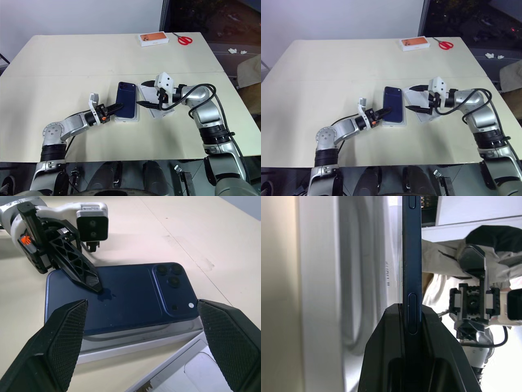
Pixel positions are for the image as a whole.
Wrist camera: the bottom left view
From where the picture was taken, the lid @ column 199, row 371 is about 17.8 cm away.
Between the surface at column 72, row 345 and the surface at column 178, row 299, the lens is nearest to the surface at column 72, row 345.
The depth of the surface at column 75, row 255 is 16.9 cm.
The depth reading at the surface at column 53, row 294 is 15.7 cm.
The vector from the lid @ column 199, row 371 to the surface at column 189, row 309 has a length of 6.9 cm.
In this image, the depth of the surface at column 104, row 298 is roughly 16.8 cm.
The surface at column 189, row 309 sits 18.4 cm from the camera.
